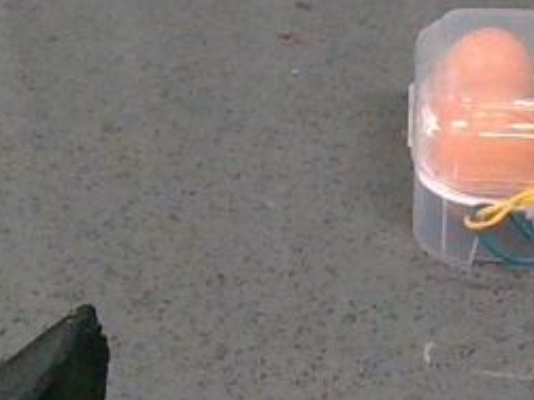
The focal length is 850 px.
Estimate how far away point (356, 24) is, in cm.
49.9
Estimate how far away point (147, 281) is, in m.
0.30
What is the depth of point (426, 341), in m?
0.29
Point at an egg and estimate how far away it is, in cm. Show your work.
Pixel: (488, 67)
Endpoints: (439, 64), (532, 64)
Span in the image = 532 − 439 = 93 px
Physical span ≈ 3.7 cm
Depth = focal length × physical span / span in the image = 850 × 3.7 / 93 = 33.8 cm
